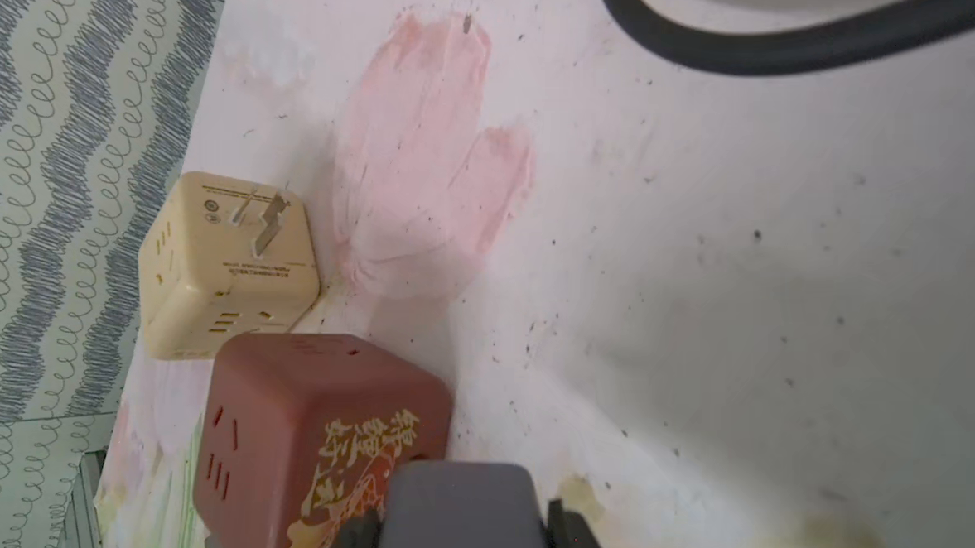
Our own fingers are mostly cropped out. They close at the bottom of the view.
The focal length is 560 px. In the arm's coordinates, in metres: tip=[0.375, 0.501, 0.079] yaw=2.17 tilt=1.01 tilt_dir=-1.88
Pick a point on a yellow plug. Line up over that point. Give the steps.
Yellow plug: at (227, 268)
Spot straight below the gripper: (624, 503)
Error right in the image ≈ -0.140 m
Error up in the image ≈ 0.066 m
Image right, in the arm's axes = (cos(yaw), sin(yaw)) = (cos(2.17), sin(2.17)) = (-0.564, 0.826)
Image up, in the arm's axes = (-sin(yaw), cos(yaw)) = (-0.826, -0.564)
Move = error right × image right + error up × image up = -0.140 × (-0.564, 0.826) + 0.066 × (-0.826, -0.564) = (0.024, -0.153) m
Target = tip + move = (0.375, 0.501) + (0.024, -0.153) = (0.399, 0.348) m
Length of the move = √(0.024² + (-0.153)²) = 0.155 m
Lined up to begin with (within 0.02 m)? 0.155 ≥ 0.02, so no
